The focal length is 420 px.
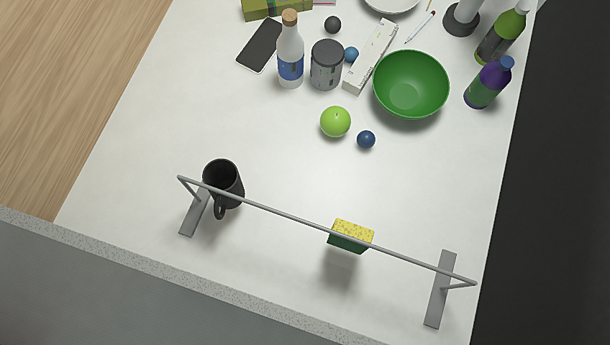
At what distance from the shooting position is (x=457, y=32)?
104.1 cm

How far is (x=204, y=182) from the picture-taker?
0.75m

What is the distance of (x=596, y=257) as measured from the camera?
770 millimetres

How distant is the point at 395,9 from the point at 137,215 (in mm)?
806

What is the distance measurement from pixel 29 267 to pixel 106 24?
1.37 m

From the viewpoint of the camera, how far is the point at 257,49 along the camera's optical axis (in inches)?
40.48

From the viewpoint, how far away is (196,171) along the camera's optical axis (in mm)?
936

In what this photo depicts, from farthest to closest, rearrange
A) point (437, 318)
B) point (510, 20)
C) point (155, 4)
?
point (155, 4) → point (510, 20) → point (437, 318)

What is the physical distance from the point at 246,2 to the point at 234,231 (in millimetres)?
564

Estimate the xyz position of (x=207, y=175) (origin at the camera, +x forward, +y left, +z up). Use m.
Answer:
(0.784, 0.183, -0.005)

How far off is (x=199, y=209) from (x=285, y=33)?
0.41 m

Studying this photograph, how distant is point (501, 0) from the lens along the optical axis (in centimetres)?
109.9

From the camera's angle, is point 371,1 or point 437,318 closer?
point 437,318

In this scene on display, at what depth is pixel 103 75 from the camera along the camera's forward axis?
2.949 feet

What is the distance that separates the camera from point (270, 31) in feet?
3.43

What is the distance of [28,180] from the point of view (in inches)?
30.80

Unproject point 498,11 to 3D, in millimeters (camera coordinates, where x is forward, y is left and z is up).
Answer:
(1088, -505, 420)

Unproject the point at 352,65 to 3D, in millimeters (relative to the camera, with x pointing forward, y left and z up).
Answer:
(984, -113, 253)

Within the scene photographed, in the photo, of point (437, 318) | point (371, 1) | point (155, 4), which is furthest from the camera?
point (371, 1)

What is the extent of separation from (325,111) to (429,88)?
26.6 cm

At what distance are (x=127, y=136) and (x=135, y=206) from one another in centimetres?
17.0

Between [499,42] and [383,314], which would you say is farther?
[499,42]
